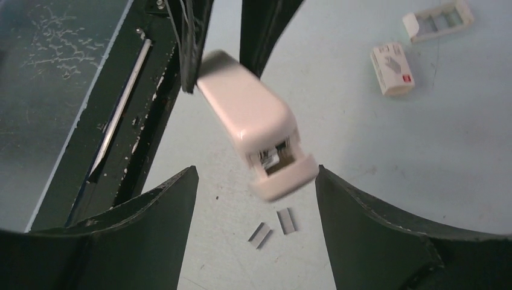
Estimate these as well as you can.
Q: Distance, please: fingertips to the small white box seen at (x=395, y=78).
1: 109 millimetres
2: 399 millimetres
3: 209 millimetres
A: 3
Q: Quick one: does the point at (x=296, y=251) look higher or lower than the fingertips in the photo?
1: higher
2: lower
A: 2
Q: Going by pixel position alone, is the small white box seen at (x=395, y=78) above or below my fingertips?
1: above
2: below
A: 1
